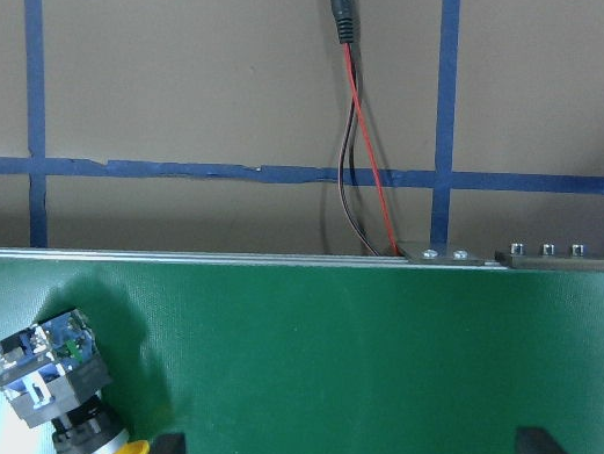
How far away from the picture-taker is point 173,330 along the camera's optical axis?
251mm

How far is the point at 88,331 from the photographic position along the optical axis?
0.250m

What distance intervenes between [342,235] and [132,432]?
0.153 metres

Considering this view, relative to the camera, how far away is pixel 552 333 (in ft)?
0.807

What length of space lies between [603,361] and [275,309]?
0.507ft

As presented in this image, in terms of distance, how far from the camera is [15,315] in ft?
0.824

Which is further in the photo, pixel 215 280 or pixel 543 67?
pixel 543 67

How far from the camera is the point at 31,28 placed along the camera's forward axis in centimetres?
31.2

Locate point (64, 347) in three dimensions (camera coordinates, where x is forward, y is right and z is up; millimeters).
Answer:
(239, -106, -54)

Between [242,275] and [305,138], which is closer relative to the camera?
[242,275]

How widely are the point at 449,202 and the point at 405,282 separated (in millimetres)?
88

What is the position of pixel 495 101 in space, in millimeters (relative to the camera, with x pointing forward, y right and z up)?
(309, 110, 71)

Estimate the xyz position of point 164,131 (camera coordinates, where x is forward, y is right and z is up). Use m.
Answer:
(0.315, -0.080, 0.055)

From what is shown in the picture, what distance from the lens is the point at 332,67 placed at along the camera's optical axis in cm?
31.0

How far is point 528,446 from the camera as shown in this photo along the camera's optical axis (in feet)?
0.437

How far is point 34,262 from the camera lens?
0.816 feet

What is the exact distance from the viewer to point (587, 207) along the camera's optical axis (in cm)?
31.2

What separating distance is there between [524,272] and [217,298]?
5.55 inches

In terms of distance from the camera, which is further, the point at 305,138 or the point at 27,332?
the point at 305,138

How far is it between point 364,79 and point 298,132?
4.8cm

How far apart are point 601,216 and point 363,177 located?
140 millimetres
